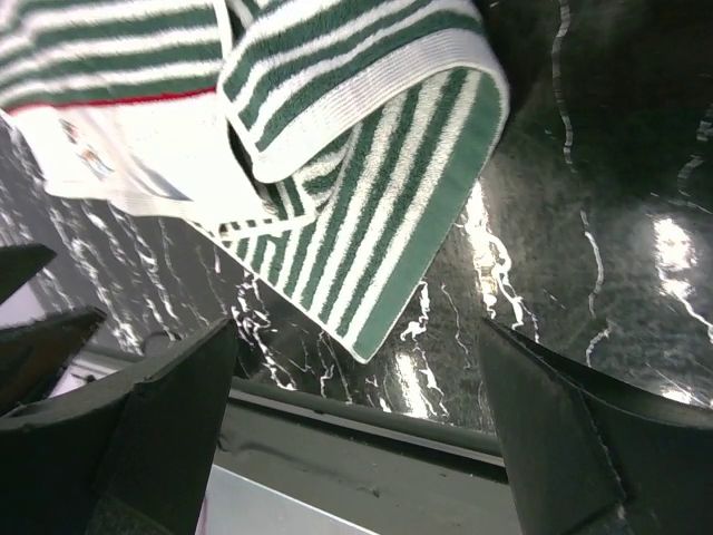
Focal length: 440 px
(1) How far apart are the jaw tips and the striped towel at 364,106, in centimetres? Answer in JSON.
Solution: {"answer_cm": 8.5}
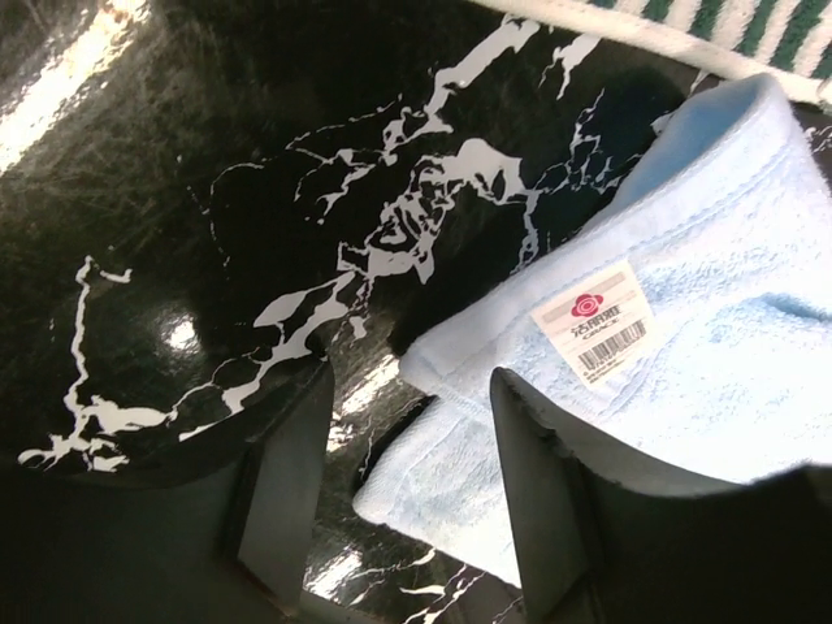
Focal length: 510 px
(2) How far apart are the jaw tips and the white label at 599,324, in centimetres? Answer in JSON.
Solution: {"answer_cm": 6.0}
